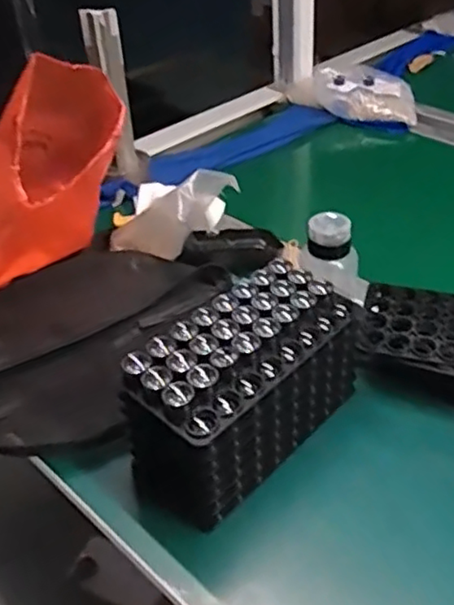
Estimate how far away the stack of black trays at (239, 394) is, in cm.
53.4
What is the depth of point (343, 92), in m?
1.143
